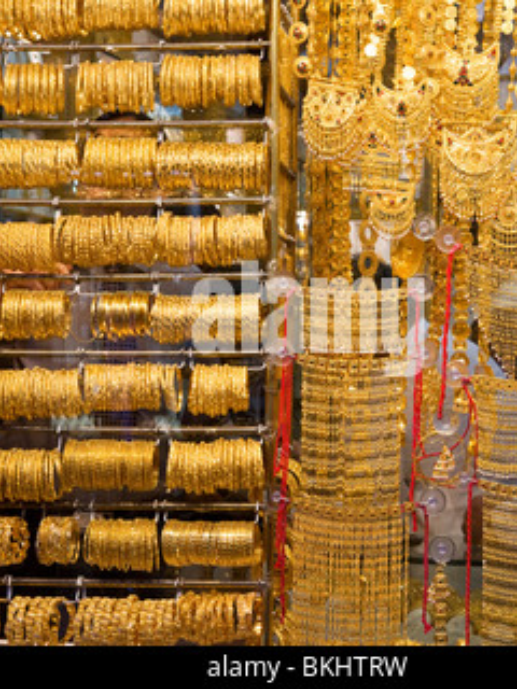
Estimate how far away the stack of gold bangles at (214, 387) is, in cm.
259.0
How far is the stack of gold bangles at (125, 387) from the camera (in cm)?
261.7
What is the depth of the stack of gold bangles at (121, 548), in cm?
263.9
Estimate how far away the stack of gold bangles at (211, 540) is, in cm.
261.7
